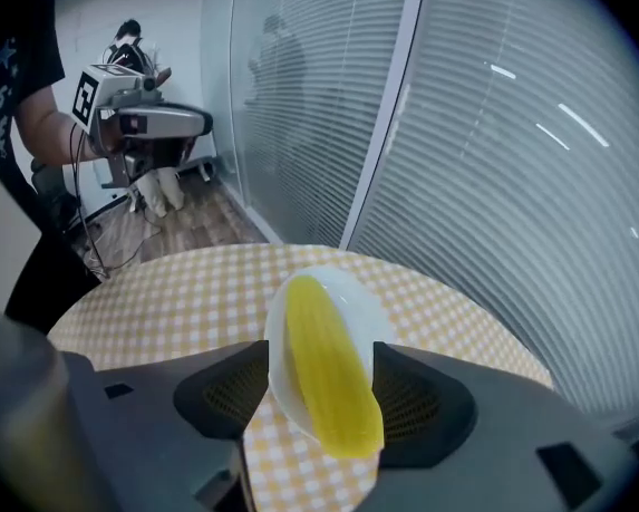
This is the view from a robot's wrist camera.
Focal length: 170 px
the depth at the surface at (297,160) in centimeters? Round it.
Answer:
61 cm.
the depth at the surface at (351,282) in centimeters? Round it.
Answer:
20 cm.
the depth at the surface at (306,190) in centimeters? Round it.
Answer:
65 cm.
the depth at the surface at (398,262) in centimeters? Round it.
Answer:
46 cm.
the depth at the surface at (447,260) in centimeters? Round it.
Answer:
34 cm.
